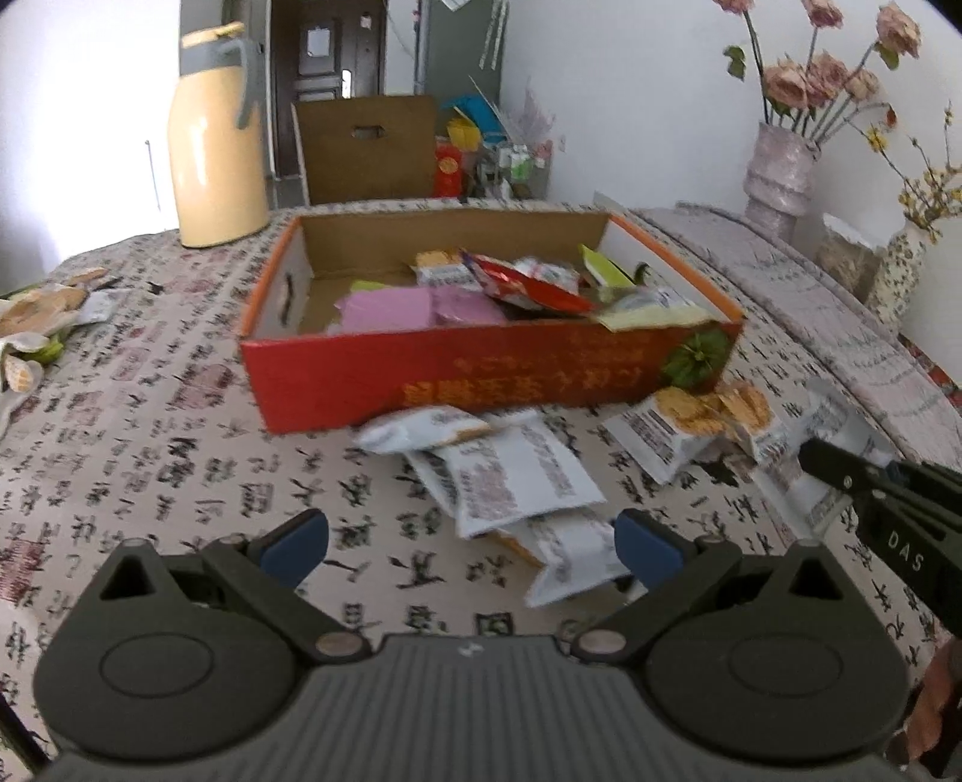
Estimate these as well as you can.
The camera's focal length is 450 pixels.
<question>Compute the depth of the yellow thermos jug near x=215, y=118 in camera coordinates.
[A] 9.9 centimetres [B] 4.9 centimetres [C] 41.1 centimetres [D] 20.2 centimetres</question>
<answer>[C]</answer>
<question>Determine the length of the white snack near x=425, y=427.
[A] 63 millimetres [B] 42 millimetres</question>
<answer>[A]</answer>
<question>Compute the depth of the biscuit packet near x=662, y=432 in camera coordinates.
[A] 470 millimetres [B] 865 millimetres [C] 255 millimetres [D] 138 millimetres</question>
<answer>[C]</answer>
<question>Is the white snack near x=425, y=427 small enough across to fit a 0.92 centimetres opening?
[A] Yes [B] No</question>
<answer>[B]</answer>
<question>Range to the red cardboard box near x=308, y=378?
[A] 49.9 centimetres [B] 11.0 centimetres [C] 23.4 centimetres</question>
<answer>[C]</answer>
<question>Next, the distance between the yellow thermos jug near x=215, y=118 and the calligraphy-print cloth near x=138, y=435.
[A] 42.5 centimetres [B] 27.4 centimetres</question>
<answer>[A]</answer>
